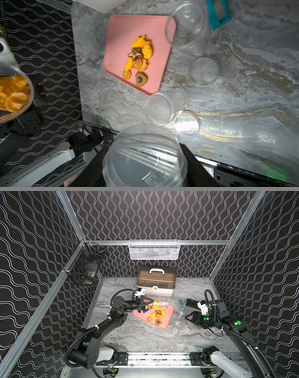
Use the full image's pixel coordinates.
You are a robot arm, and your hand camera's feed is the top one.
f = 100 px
**what is distance of the surface at [36, 57] to the camera
I need it in cm.**
Seen from the camera, the surface at [36, 57] lies at a depth of 60.2 cm.

**what is distance of the surface at [198, 68] to the camera
I need it in cm.**
Seen from the camera, the surface at [198, 68] lies at a depth of 26.0 cm.

**what is distance of the surface at [85, 13] to the camera
I need it in cm.**
Seen from the camera, the surface at [85, 13] lies at a depth of 57.3 cm.

**what is distance of the surface at [258, 24] to the camera
I need it in cm.**
Seen from the camera, the surface at [258, 24] lies at a depth of 19.3 cm.

**what is distance of the surface at [248, 37] to the camera
I need it in cm.**
Seen from the camera, the surface at [248, 37] lies at a depth of 20.2 cm.

**what is distance of the surface at [223, 12] to the camera
I need it in cm.**
Seen from the camera, the surface at [223, 12] lies at a depth of 21.1 cm.

**Depth of the surface at [67, 115] from the viewer? I need it in cm.**
The depth of the surface at [67, 115] is 70.2 cm.

